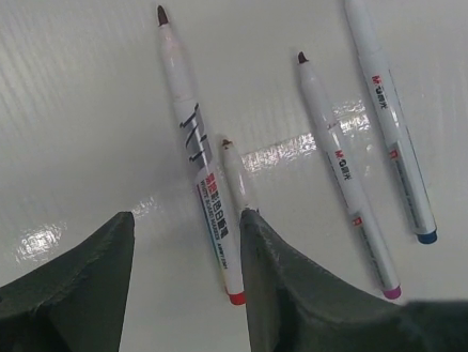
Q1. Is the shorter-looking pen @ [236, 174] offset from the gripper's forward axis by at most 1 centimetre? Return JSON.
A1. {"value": false}

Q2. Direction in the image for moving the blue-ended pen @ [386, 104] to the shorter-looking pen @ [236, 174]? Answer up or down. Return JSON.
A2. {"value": "down"}

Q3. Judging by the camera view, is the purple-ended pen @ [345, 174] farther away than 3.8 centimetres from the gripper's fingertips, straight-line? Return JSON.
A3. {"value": true}

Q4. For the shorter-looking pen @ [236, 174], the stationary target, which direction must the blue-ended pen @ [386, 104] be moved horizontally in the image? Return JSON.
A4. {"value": "left"}

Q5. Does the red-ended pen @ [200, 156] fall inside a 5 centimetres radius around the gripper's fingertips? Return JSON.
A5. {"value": true}

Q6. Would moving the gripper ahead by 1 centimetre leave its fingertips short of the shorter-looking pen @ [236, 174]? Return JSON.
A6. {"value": true}

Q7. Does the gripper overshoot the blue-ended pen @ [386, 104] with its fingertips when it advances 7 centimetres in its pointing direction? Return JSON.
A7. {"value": true}

